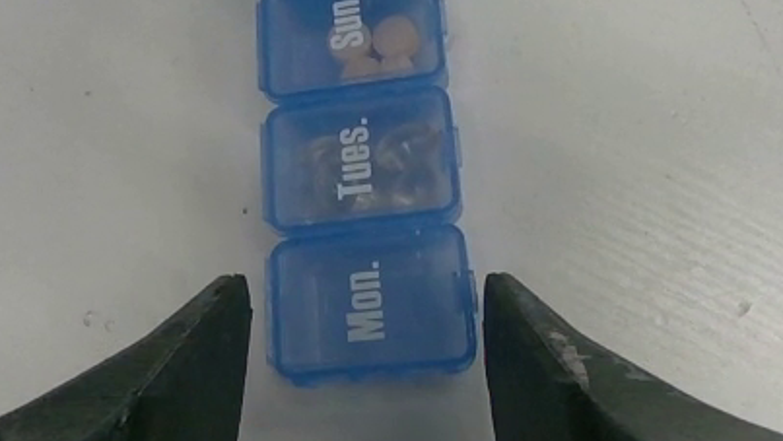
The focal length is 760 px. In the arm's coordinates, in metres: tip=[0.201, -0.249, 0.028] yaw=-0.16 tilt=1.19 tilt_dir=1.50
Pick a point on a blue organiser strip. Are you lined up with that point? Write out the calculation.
Blue organiser strip: at (370, 276)
Where the gripper would land if it went straight down: (362, 290)
Offset right in the image ≈ 0.003 m
Offset up in the image ≈ 0.002 m
Image right, in the arm's axes = (cos(yaw), sin(yaw)) = (cos(-0.16), sin(-0.16)) = (0.987, -0.159)
Image up, in the arm's axes = (-sin(yaw), cos(yaw)) = (0.159, 0.987)
Move = offset right × image right + offset up × image up = 0.003 × (0.987, -0.159) + 0.002 × (0.159, 0.987) = (0.003, 0.001) m
Goal = tip + move = (0.201, -0.249) + (0.003, 0.001) = (0.204, -0.248) m
Length of the move = √(0.003² + 0.001²) = 0.003 m
Lined up (within 0.02 m)? 0.003 < 0.02, so yes
